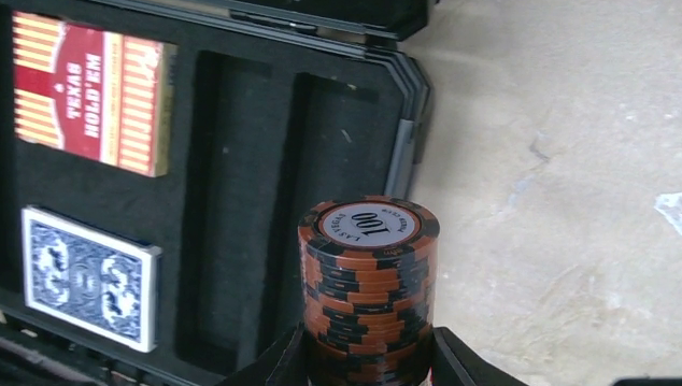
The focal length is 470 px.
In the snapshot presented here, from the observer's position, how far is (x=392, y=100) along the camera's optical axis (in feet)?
0.663

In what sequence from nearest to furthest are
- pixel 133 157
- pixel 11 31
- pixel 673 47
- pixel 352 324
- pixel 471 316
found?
pixel 352 324, pixel 673 47, pixel 133 157, pixel 471 316, pixel 11 31

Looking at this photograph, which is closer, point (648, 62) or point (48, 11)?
point (648, 62)

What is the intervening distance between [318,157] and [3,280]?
0.788 ft

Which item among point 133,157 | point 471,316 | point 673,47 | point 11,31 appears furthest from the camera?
point 11,31

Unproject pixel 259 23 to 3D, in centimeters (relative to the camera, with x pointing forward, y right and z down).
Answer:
(21.5, -3.6, -7.5)

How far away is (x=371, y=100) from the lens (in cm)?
22.6

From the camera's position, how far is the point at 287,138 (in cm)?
22.3

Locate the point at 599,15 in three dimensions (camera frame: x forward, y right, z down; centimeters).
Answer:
(21.1, 12.1, -8.3)

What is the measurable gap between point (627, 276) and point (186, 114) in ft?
0.784

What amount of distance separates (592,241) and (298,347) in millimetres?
183

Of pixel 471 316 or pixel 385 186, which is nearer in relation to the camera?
pixel 385 186

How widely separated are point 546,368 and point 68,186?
289 millimetres

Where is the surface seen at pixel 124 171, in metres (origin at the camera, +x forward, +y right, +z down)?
(0.257, -0.114, -0.011)

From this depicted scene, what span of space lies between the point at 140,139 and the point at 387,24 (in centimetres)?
13.4

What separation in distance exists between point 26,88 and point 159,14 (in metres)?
0.089

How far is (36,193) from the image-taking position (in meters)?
0.283

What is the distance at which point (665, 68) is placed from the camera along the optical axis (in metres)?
0.205

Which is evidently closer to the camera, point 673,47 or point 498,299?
point 673,47

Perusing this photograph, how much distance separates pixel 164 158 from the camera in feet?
0.797

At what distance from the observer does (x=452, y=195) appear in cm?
25.2

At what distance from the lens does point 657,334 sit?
0.228 m

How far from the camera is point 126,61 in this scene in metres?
0.233
